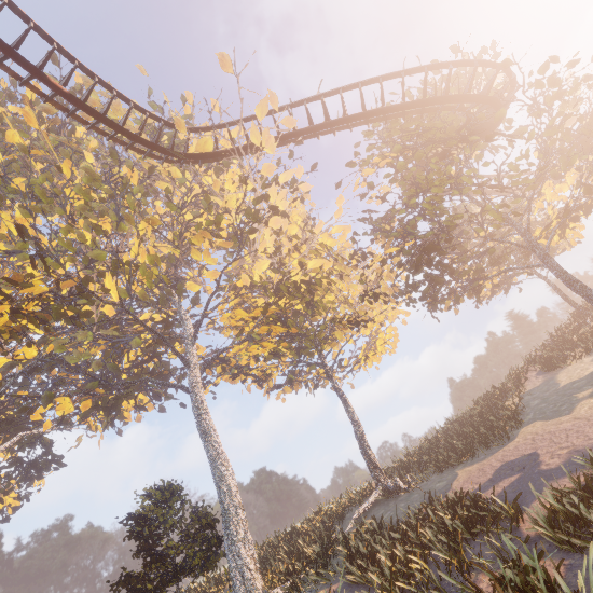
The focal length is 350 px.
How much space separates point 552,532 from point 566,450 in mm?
6967

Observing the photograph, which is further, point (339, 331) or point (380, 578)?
point (339, 331)

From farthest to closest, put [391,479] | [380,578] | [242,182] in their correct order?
[391,479] > [242,182] > [380,578]

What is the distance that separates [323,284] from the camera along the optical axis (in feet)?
77.2

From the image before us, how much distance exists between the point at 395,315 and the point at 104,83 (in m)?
24.2

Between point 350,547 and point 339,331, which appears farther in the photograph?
point 339,331

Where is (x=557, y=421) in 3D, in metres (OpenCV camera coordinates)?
(12.47, 5.92, 17.55)

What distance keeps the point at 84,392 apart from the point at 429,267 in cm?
2164

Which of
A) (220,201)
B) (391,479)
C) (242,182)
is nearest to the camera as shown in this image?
(242,182)

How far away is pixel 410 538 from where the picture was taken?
13.3m

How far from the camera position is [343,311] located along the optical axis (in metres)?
23.7

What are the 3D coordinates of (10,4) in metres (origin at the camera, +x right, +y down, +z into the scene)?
(-9.96, -10.15, 11.07)

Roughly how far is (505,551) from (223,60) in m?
19.9

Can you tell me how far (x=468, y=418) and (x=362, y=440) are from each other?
28.2 feet

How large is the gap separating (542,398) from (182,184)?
28564mm

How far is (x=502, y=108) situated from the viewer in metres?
15.0

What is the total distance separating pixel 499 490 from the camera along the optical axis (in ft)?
45.9

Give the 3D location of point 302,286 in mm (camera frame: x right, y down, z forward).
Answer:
(319, -753, 23298)

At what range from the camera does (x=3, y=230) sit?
602 inches

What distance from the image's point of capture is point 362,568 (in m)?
13.2

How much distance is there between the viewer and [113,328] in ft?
74.6

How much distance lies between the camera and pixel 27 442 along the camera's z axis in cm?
2743

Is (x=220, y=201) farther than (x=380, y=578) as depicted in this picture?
Yes
